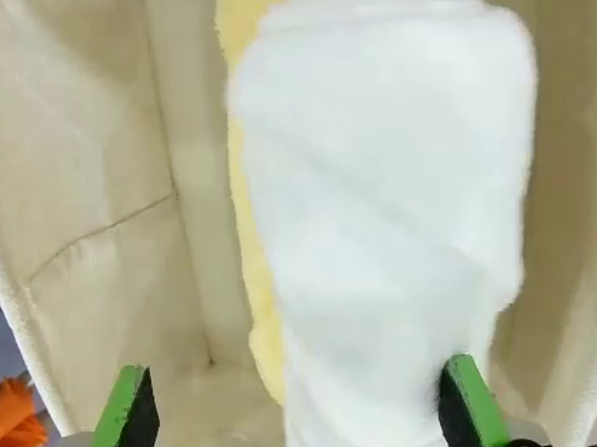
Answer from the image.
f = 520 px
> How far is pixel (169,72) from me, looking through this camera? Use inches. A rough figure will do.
10in
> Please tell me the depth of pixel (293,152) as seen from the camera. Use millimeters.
133mm
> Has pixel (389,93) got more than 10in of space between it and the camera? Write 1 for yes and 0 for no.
0
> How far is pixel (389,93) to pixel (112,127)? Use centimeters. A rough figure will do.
16cm
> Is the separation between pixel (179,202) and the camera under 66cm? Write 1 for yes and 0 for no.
1
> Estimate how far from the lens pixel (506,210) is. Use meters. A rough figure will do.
0.14m
